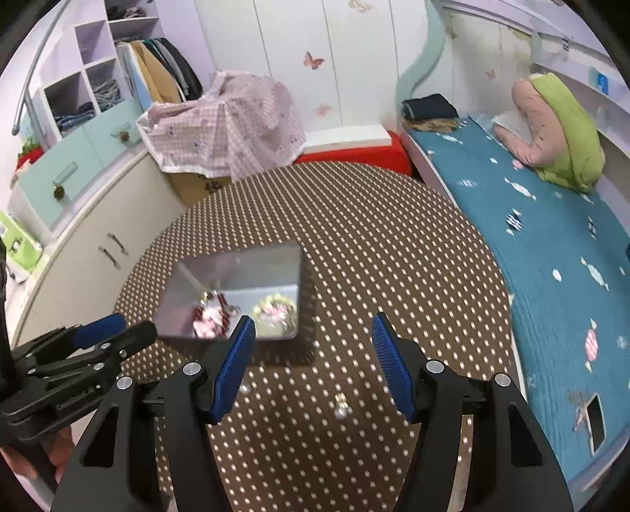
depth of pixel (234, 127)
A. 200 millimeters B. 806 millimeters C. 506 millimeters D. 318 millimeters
B.

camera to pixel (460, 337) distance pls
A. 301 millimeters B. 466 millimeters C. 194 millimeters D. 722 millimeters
C.

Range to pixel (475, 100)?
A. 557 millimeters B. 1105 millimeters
B.

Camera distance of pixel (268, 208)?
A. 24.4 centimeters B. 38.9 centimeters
B.

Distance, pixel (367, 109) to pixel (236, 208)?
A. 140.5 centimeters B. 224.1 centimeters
A.

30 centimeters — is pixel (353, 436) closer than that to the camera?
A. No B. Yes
B.

